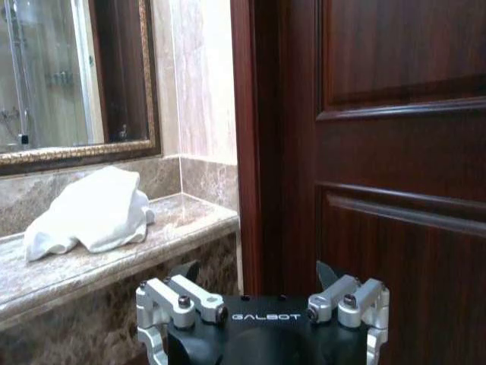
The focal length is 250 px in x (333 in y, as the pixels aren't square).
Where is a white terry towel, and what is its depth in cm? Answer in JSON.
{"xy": [102, 212], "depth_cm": 57.7}
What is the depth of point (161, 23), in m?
0.935
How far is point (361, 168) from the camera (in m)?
0.572
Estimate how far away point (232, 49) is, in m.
0.684
